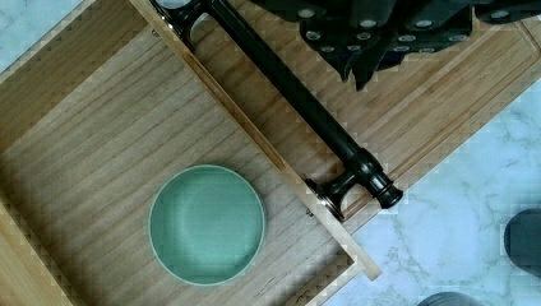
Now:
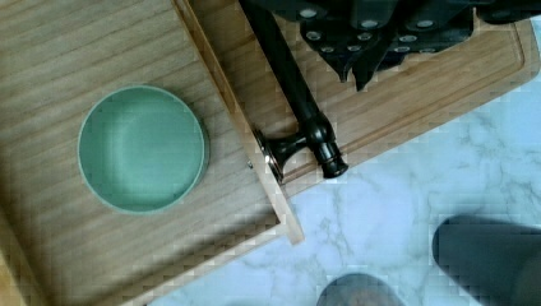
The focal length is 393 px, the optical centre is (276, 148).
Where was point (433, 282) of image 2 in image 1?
[518, 285]
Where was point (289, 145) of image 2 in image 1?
[340, 186]
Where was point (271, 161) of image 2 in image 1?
[328, 204]
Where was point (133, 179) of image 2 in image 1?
[202, 253]
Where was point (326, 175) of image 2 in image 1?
[383, 205]
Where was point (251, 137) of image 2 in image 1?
[305, 186]
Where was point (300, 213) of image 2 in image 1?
[366, 247]
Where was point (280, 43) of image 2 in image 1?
[305, 95]
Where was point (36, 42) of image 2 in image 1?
[90, 151]
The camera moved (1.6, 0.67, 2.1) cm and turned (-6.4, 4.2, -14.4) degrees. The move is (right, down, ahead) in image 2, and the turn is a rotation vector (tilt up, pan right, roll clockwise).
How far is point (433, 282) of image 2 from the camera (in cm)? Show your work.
Match in image 1: (518, 285)
Lens distortion: small
Without the rotation = (518, 285) rotated by (6.4, -4.2, 14.4) degrees = (439, 281)
Disparity in x = 439 - 433 = 6 px, too small to triangulate
Depth ≈ 43.0 cm
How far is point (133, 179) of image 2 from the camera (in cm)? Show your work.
Match in image 1: (202, 253)
Lens distortion: small
Without the rotation = (202, 253) rotated by (6.4, -4.2, 14.4) degrees = (155, 184)
Disparity in x = 155 - 133 = 22 px
Pixels from centre = 155 - 276 = -121 px
Depth = (focal length · move right - pixels from centre · move ahead) / disparity = (393 · 1.6 - (-121) · 2.1) / 22 = (628.8 - (-254.1)) / 22 = 882.9 / 22 = 40.1 cm
